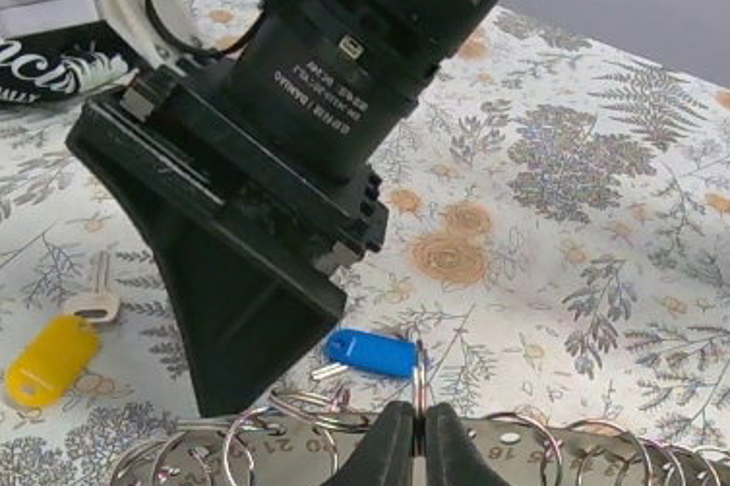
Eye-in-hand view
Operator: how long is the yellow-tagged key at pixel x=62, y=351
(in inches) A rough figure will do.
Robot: 2 in, roughly.
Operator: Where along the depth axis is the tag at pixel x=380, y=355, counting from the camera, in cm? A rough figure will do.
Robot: It's about 35 cm away.
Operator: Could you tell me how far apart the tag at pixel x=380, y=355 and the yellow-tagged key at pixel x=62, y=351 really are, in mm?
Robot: The distance is about 136 mm.
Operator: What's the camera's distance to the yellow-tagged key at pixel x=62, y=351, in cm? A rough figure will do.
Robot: 31 cm from the camera.
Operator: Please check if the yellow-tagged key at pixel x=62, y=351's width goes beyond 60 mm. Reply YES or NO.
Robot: NO.
